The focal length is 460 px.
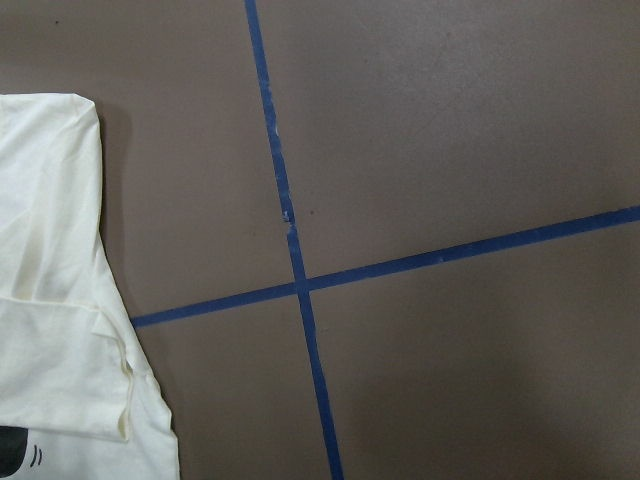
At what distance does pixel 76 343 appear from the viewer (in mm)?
433

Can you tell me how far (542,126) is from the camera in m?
0.332

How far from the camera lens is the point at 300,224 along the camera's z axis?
382mm

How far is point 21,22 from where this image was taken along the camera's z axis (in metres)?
0.499

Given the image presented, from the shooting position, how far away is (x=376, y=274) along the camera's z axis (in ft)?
1.181

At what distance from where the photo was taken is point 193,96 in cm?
42.4

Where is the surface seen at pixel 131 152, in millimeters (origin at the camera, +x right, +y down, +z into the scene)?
(-181, -82, 441)

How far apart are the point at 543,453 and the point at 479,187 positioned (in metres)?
0.190

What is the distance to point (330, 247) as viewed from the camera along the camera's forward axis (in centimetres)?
37.3

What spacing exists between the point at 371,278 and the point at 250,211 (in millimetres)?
120

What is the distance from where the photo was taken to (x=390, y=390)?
1.149ft

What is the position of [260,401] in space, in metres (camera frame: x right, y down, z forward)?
(-0.050, 0.134, 0.381)

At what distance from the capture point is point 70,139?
0.438m

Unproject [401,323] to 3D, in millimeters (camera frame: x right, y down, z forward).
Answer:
(61, 65, 352)

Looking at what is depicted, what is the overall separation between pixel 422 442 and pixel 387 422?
0.028 meters

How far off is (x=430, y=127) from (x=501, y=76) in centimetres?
6.2

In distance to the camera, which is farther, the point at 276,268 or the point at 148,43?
the point at 148,43

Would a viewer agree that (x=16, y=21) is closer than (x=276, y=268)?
No

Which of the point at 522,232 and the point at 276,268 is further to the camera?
the point at 276,268

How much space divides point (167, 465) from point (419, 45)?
406 mm

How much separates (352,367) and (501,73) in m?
0.249

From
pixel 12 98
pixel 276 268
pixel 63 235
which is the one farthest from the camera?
pixel 12 98

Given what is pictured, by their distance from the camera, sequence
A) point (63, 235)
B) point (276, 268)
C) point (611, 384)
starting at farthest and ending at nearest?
1. point (63, 235)
2. point (276, 268)
3. point (611, 384)
